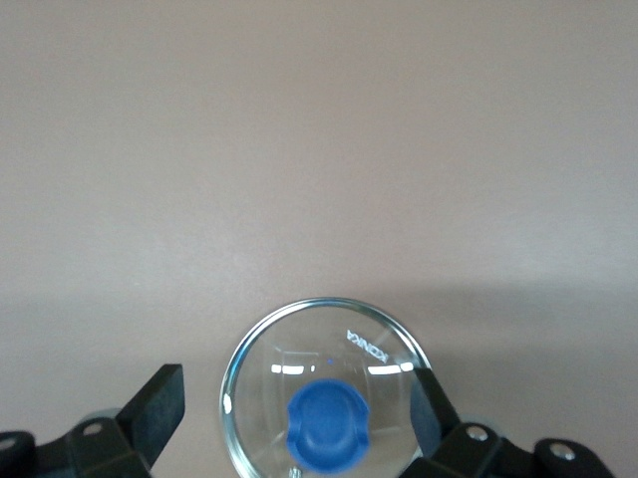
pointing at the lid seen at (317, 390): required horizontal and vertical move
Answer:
7 millimetres right and 46 millimetres down should do it.
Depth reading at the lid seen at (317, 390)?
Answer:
261 millimetres.
